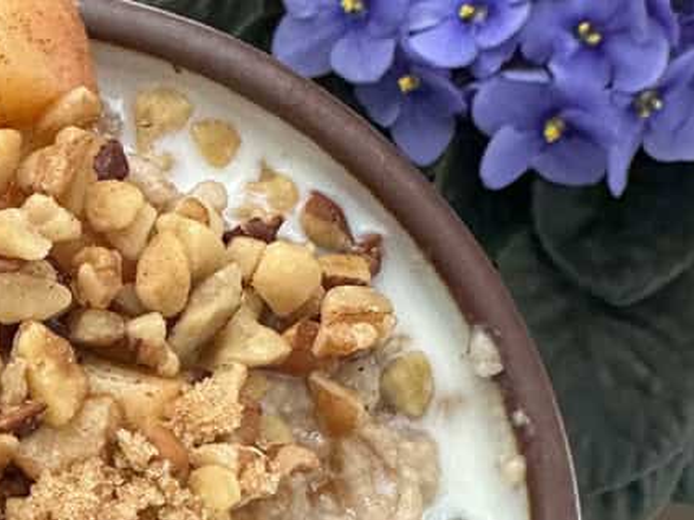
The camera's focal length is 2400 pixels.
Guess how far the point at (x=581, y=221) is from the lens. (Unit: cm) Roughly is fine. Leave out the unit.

38

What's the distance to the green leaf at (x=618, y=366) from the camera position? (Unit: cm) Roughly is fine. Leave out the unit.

39

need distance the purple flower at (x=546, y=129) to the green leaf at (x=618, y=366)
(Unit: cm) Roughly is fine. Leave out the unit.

5

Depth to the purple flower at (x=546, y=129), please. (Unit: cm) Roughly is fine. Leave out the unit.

36

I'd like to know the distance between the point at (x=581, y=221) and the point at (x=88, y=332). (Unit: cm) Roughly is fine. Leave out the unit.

11

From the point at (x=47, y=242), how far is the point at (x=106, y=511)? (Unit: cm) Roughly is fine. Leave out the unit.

4

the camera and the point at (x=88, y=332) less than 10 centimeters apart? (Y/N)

N.

